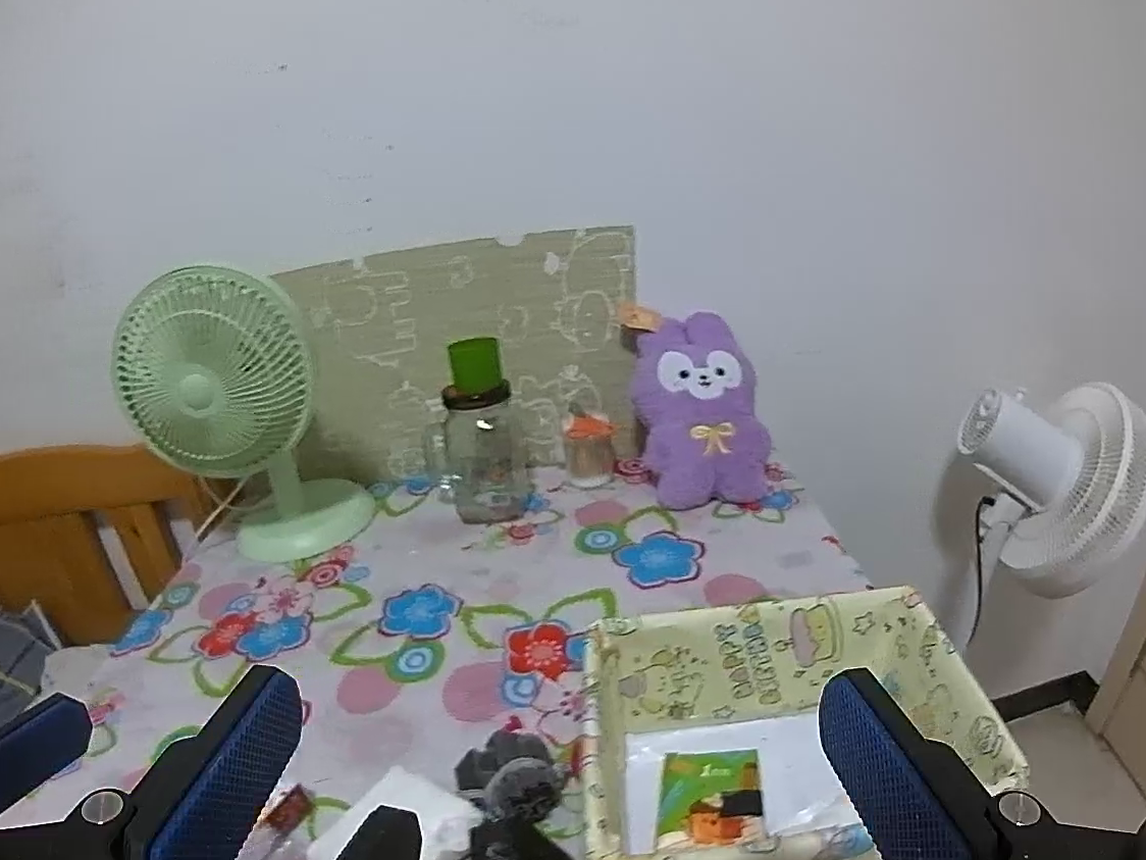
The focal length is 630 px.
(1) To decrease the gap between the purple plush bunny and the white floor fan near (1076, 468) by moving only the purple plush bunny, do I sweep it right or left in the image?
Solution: right
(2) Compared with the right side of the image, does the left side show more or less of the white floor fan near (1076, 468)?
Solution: less
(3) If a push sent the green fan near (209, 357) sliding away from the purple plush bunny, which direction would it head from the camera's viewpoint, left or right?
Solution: left
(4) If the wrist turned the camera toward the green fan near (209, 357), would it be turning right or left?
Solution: left
